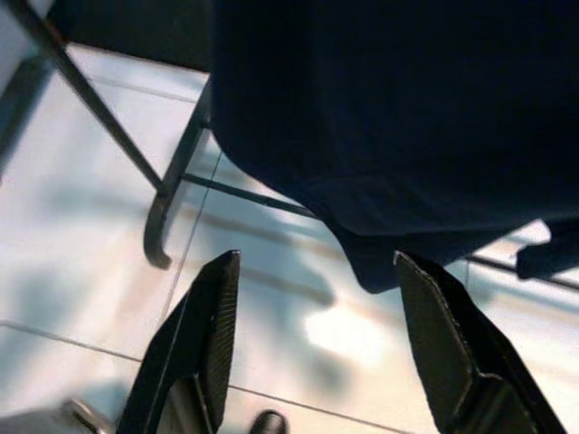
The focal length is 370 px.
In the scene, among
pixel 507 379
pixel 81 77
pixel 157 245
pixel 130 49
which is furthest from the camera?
pixel 130 49

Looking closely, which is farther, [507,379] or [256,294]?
[256,294]

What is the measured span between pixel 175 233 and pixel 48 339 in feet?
0.943

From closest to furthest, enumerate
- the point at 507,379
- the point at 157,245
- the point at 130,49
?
1. the point at 507,379
2. the point at 157,245
3. the point at 130,49

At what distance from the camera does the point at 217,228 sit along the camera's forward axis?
0.739 m

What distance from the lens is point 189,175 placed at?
26.13 inches

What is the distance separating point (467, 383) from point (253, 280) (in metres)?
0.645

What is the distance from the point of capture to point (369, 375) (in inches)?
25.76

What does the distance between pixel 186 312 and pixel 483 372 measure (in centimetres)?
6.1

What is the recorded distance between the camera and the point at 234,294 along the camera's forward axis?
0.337 feet

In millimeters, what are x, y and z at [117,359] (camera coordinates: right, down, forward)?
(-303, 261, 650)

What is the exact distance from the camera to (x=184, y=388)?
2.70 inches

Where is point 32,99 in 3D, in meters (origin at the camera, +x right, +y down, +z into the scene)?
(-0.577, -0.255, 0.829)

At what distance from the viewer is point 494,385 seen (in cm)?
6.8

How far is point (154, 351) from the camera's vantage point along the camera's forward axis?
7.4 cm

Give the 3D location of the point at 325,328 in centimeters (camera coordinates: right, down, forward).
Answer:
(6.8, 21.4, 67.5)

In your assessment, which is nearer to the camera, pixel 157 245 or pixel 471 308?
pixel 471 308

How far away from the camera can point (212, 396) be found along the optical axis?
7.6 cm

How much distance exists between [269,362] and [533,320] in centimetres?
48.8

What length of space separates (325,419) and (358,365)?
4.16 inches

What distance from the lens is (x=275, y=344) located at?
664mm

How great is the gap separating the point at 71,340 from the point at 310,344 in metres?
0.430
